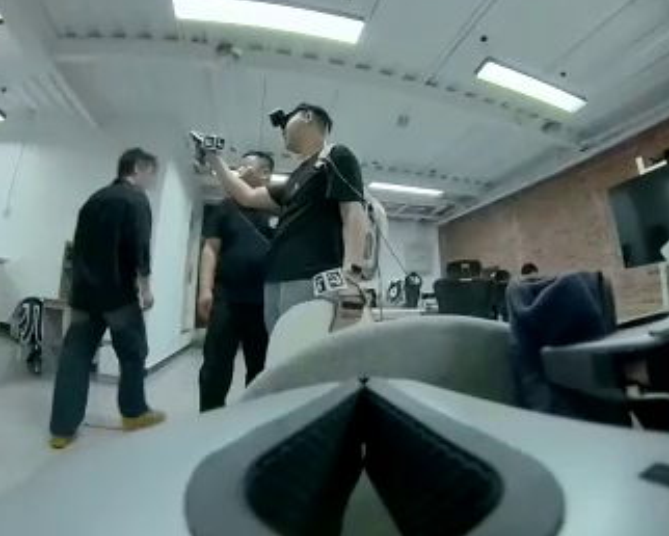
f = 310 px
closer to viewer the spot at [379, 104] vs the spot at [547, 194] ... spot at [379, 104]
3D dist the spot at [379, 104] to the spot at [524, 123] (m) ... 1.70
the spot at [161, 229] depth value (m) ... 3.33
the spot at [553, 156] or the spot at [643, 210] farther away ... spot at [553, 156]
the spot at [524, 123] range from camera (m) ... 2.96
